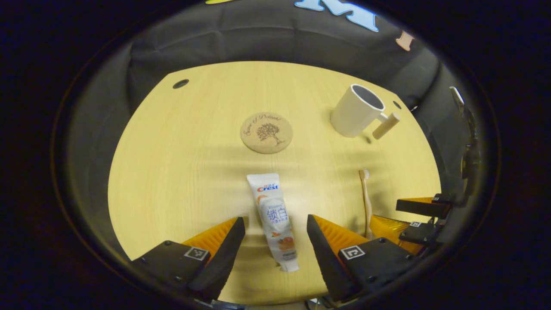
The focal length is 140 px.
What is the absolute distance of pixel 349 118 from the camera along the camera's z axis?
22.7 centimetres

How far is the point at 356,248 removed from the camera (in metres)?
0.063

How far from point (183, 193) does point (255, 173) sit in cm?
12.4

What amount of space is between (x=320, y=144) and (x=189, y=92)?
0.357 meters

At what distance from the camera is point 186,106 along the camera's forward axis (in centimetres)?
25.2

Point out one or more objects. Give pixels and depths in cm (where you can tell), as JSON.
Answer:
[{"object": "round cork coaster", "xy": [266, 132], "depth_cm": 24.2}, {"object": "wooden desktop", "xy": [185, 150], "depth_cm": 20.8}, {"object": "white toothpaste tube", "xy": [273, 220]}]

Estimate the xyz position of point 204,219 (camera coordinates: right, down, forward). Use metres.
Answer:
(-0.106, 0.104, 0.164)

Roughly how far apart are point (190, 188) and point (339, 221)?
0.808 feet

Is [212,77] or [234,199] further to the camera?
[212,77]

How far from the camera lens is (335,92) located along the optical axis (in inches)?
13.52

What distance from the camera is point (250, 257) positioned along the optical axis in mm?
146

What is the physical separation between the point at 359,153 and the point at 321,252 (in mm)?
239

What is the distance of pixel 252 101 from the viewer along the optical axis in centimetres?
27.8

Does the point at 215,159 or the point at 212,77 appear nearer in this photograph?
the point at 215,159

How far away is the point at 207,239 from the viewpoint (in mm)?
87

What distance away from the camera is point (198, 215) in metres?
0.164

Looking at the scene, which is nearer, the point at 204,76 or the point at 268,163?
the point at 268,163

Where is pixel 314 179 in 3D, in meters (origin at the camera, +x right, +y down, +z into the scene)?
(0.062, 0.041, 0.216)
